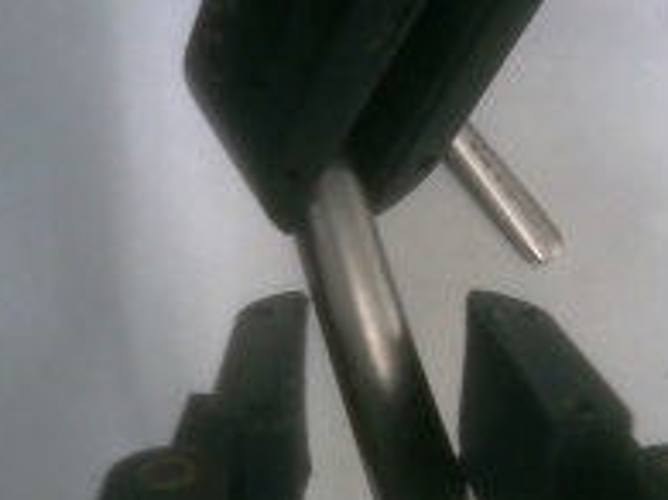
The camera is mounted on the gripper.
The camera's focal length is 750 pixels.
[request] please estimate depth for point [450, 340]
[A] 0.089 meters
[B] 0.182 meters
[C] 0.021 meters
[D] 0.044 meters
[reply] [B] 0.182 meters
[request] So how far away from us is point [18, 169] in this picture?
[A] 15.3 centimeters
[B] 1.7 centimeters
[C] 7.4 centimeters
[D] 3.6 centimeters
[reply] [A] 15.3 centimeters
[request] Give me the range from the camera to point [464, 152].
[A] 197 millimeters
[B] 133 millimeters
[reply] [A] 197 millimeters
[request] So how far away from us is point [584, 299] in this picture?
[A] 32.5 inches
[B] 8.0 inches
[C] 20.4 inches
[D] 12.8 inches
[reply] [B] 8.0 inches
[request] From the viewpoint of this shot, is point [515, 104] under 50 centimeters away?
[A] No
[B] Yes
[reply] [B] Yes
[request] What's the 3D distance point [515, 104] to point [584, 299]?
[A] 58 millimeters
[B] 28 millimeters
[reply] [A] 58 millimeters
